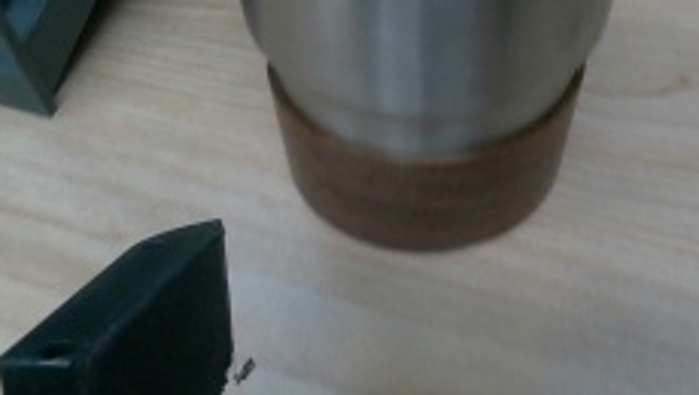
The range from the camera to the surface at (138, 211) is 0.163 meters.
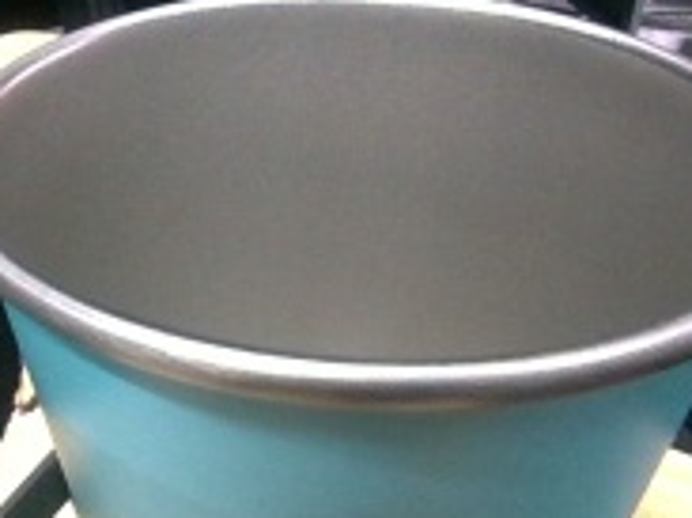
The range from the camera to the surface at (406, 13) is 0.113 meters.
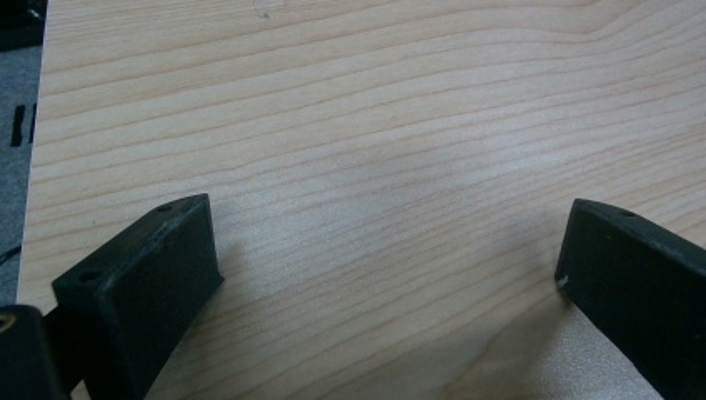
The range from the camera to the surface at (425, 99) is 0.126 meters.
